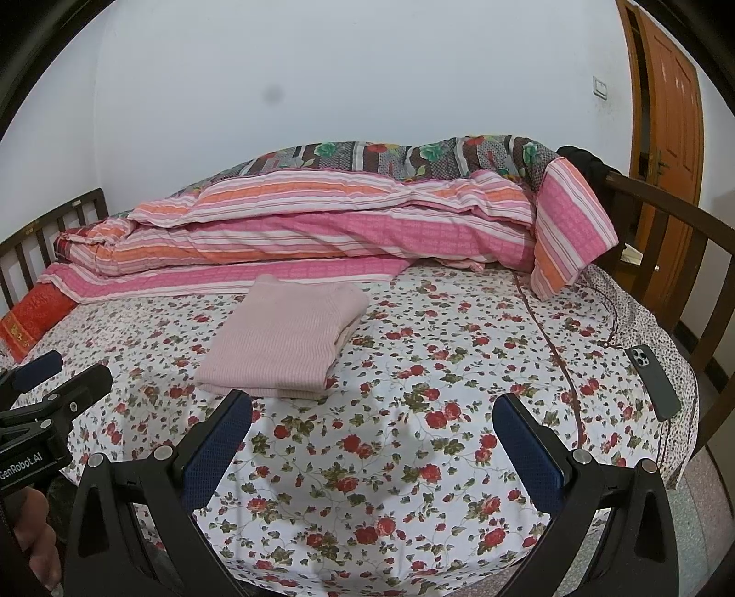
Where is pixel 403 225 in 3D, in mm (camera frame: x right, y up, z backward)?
(63, 185, -574)

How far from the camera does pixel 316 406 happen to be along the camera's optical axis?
1.007 ft

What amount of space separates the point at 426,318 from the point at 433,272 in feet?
0.63

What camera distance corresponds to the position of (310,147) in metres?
0.65

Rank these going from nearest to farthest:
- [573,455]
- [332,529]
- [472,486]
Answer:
[573,455], [332,529], [472,486]

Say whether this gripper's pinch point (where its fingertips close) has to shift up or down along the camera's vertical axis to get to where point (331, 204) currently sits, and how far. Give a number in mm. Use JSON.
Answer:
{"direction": "up", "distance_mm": 266}

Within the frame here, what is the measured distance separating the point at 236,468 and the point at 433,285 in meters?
0.47

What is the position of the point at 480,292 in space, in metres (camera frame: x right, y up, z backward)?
(0.217, 0.041, -0.542)

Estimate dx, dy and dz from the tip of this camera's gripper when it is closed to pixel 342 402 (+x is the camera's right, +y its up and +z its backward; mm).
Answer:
(-36, -65, -180)

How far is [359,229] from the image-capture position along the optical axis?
0.57 meters

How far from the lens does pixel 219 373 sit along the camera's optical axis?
302mm

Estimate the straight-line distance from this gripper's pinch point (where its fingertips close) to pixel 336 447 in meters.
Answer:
0.18

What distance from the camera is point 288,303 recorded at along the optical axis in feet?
1.41

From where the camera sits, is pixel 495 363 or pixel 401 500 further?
pixel 495 363

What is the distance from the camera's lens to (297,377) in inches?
11.47

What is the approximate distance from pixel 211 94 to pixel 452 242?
2.958ft

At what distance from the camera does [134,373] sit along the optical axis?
0.33 meters

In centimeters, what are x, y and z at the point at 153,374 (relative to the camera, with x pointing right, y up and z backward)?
(-33.8, -9.5, -33.3)

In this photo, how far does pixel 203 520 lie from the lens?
19.5cm

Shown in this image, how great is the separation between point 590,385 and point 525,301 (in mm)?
245

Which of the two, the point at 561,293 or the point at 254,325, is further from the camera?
the point at 561,293

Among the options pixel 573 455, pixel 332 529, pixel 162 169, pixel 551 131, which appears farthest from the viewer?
pixel 162 169

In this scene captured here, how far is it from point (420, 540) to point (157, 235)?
0.84 m

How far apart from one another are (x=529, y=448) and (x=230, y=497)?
28.5cm

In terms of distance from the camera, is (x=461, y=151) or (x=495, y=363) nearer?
(x=495, y=363)

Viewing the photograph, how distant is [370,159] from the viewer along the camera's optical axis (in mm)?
650

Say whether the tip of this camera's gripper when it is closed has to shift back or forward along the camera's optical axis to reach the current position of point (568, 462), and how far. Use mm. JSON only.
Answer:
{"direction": "back", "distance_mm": 66}
